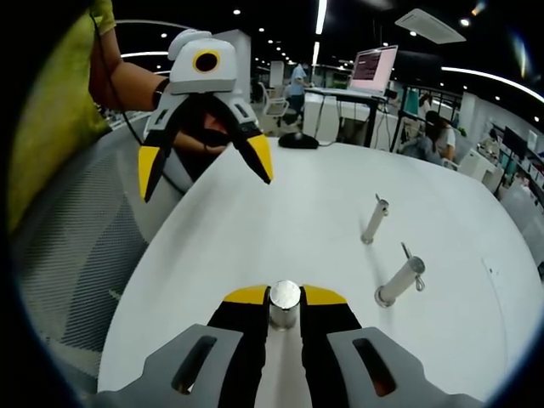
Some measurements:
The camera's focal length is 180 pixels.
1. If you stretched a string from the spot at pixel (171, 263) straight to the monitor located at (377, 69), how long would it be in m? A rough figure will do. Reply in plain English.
Roughly 0.86 m.
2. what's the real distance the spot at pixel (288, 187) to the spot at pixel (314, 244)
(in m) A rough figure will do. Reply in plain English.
The distance is about 0.13 m.
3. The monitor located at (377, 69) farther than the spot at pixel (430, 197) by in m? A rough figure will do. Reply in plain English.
About 0.16 m further away.
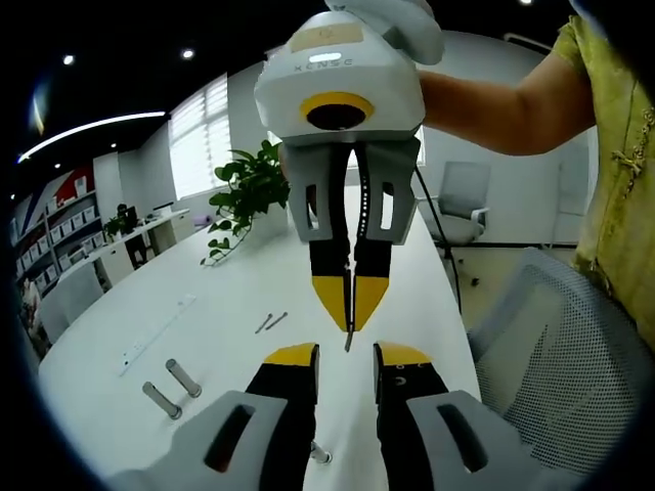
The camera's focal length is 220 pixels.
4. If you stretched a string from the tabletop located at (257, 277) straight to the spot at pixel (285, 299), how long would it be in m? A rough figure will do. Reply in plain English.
Roughly 0.13 m.
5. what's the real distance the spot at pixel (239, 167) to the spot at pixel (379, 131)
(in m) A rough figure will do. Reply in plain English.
The distance is about 0.73 m.
